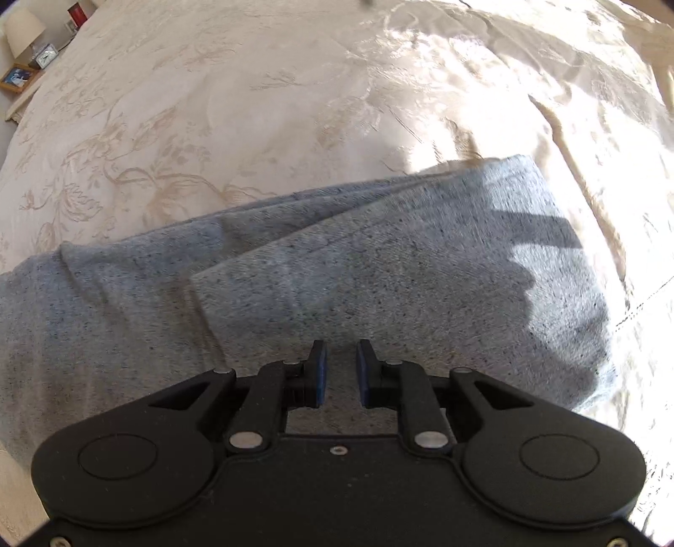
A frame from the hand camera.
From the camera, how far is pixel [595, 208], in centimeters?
19.9 centimeters
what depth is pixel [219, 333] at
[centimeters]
16.2 centimeters
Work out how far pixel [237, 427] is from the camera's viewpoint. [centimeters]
6.3 centimeters
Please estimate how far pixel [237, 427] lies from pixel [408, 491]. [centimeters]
4.0 centimeters
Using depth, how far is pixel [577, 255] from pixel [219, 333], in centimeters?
22.6 centimeters
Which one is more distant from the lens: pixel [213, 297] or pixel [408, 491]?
Pixel [213, 297]
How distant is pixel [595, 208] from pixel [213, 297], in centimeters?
29.9 centimeters
